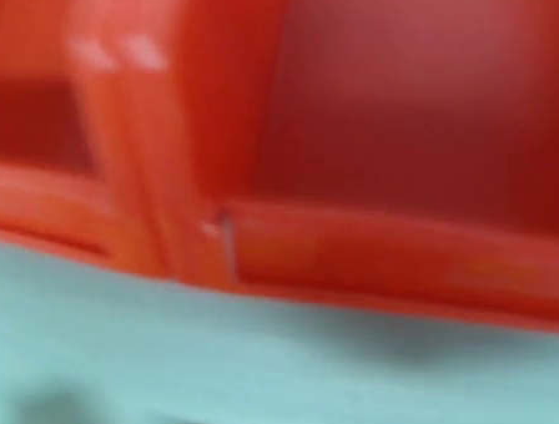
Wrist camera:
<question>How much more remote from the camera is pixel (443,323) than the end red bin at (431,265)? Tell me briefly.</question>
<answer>37 millimeters.</answer>
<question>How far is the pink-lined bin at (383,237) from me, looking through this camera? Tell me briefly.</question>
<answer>I can't tell, because I don't see any pink-lined bin.</answer>
